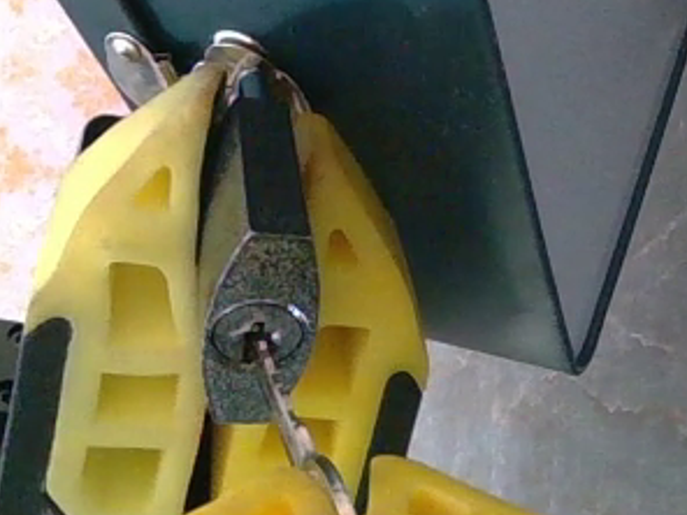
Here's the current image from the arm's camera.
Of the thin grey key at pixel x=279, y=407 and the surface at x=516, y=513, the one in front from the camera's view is the surface at x=516, y=513.
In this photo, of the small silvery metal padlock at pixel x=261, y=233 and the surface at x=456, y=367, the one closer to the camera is the small silvery metal padlock at pixel x=261, y=233.
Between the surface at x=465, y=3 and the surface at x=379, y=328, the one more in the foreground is the surface at x=465, y=3.
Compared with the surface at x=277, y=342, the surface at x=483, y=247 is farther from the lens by 3.6 cm.
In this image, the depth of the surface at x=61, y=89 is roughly 65.5 cm.
